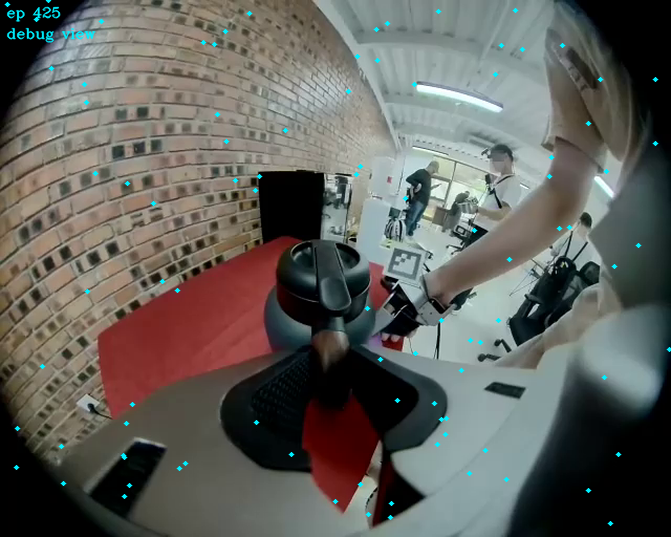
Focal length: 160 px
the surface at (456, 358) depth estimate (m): 1.060
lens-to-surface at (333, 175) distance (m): 0.675
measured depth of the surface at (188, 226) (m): 0.520
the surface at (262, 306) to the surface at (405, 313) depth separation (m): 0.088
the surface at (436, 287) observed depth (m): 0.243
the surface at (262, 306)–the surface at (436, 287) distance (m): 0.375
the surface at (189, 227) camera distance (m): 0.527
